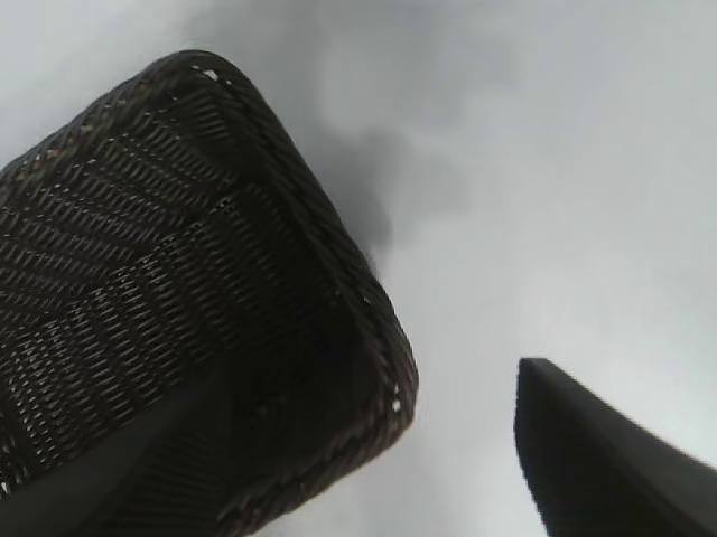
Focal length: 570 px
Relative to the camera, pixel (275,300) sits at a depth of 31.4 cm.
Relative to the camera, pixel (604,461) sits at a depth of 8.4 cm.
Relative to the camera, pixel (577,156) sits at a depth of 29.5 cm.
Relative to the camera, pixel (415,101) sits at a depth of 31.7 cm.
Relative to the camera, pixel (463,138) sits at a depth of 30.9 cm.
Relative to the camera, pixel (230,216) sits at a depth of 32.3 cm.
